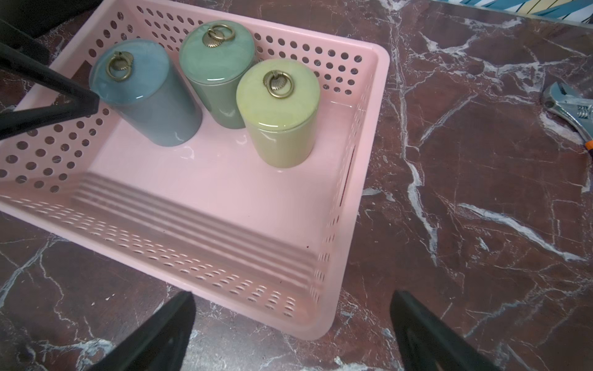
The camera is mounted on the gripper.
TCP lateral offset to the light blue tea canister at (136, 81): 0.150 metres left
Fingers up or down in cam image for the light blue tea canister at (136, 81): up
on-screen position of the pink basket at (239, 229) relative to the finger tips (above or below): above
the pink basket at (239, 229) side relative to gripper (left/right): left
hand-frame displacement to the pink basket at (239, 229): 0.062 metres left; 0.066 metres down; 0.132 metres forward
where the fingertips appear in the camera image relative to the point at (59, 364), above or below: above
